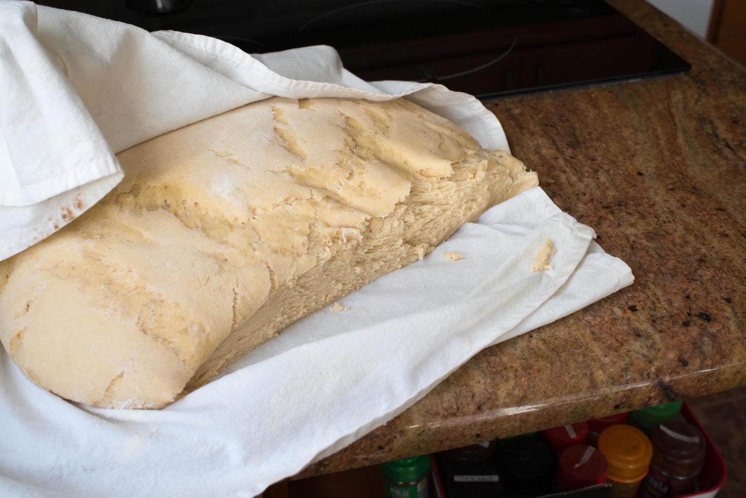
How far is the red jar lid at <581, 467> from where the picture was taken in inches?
31.4 inches
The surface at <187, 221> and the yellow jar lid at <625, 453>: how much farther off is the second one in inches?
5.5 inches
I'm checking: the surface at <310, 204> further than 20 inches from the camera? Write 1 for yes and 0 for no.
1
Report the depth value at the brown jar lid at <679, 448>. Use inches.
32.9 inches
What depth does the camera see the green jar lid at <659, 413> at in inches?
33.8 inches
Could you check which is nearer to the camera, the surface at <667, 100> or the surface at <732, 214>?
the surface at <732, 214>
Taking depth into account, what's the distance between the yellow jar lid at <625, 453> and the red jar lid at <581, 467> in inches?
1.9 inches
